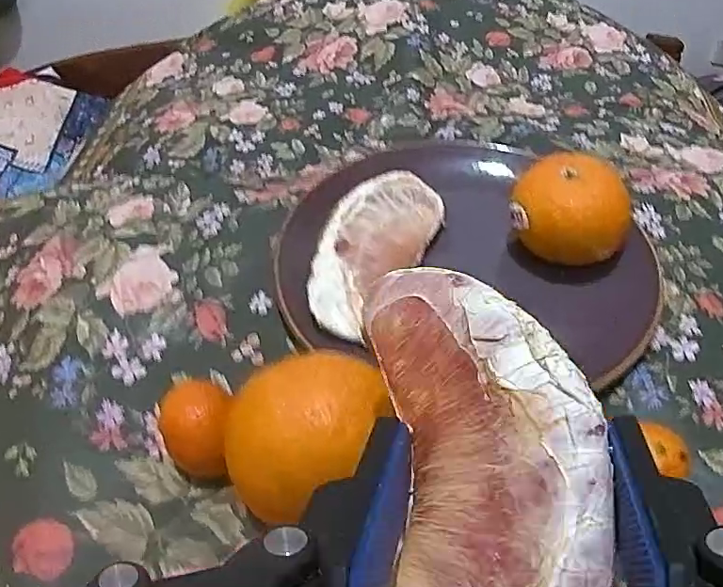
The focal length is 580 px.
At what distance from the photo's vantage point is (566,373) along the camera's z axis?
109 mm

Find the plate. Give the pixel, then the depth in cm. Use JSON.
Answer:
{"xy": [536, 288], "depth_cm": 28.5}

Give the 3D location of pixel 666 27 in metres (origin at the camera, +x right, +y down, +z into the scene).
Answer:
(0.868, -0.809, 1.418)

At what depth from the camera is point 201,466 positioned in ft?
0.669

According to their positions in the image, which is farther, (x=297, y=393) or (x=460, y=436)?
(x=297, y=393)

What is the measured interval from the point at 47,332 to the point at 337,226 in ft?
0.523

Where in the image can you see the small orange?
(666, 449)

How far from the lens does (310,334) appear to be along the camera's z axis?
0.254 metres

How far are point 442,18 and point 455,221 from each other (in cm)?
36.4

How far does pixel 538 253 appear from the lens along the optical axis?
28.4cm

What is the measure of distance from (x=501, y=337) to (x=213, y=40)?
0.635 metres

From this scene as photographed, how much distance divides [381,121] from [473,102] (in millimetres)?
95

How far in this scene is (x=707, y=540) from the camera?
0.067 metres

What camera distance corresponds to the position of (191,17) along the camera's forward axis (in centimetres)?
139.1

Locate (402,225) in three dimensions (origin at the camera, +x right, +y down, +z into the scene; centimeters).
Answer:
(2.1, -3.5, 29.7)

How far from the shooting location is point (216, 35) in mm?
635

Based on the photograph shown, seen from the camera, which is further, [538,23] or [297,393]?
[538,23]

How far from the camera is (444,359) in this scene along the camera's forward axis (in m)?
0.120
